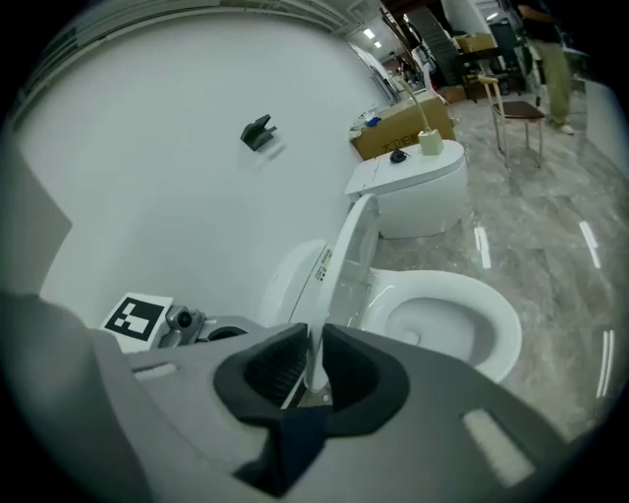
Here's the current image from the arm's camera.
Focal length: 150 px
Operator: Say the depth of the point at <196, 339>.
(a) 13 centimetres
(b) 7 centimetres
Robot: a
Operator: Distance of the point at <405, 259> from the lens?
(a) 195 centimetres
(b) 419 centimetres
(c) 91 centimetres
(d) 900 centimetres
Robot: c
Operator: From where this photo was taken, how far away is the point at <318, 179>?
(a) 91 centimetres
(b) 137 centimetres
Robot: a
Operator: What depth would a depth sensor at the camera report for the point at <265, 132>?
(a) 121 centimetres
(b) 59 centimetres
Robot: b
Operator: Work out how far the point at <217, 229> is from the camera's viewpoint.
(a) 144 centimetres
(b) 89 centimetres
(c) 55 centimetres
Robot: c
Operator: In this image, which is closer: the point at <217, 192> or the point at <285, 152>?
(a) the point at <217, 192>
(b) the point at <285, 152>
Robot: a
